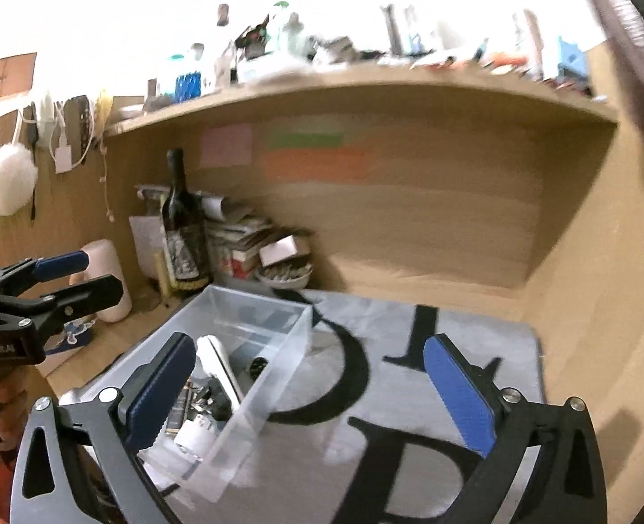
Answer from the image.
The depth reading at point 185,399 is 260 mm.
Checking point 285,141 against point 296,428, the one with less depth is point 296,428.
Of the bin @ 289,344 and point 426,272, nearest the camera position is the bin @ 289,344.
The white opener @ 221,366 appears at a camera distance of 293 mm.
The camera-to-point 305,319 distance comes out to 333 mm.
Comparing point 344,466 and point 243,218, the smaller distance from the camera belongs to point 344,466.
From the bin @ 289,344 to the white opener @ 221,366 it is 86 mm.
